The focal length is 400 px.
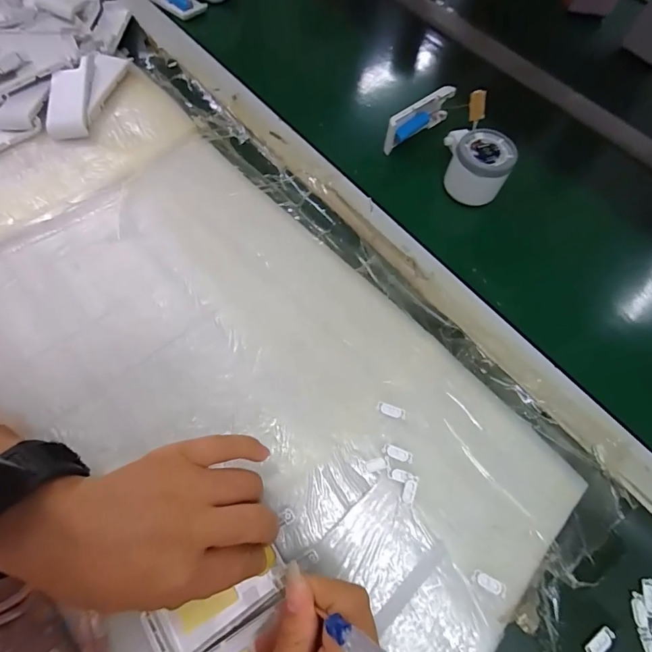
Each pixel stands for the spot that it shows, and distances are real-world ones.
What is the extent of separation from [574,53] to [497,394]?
0.704 meters

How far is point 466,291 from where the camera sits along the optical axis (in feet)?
1.235

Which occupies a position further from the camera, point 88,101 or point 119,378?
point 88,101

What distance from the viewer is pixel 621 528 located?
0.296 metres

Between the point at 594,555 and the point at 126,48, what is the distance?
2.295 ft

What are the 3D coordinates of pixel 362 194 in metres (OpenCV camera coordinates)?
(0.038, -0.137, 0.417)

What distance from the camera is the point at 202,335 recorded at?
0.339m

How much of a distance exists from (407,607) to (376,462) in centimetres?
9.1

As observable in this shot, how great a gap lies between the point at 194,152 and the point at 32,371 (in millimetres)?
263

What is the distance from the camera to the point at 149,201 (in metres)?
0.397

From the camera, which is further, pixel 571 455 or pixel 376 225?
pixel 376 225

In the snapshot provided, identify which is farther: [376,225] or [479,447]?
[376,225]

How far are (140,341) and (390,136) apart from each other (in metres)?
0.337

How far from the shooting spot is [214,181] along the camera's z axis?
0.414 m

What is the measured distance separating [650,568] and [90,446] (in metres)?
0.418

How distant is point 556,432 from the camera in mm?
318

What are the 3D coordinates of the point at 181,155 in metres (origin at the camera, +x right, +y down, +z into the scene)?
(-0.153, -0.180, 0.420)

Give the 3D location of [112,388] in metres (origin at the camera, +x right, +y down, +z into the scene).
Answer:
(-0.169, 0.049, 0.316)

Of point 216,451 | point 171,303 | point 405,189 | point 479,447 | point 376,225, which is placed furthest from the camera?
point 405,189

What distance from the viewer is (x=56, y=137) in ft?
1.363

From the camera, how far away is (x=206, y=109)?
46.8 cm

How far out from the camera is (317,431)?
12.13 inches

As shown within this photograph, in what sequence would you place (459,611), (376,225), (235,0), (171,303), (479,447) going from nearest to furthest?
1. (459,611)
2. (479,447)
3. (171,303)
4. (376,225)
5. (235,0)
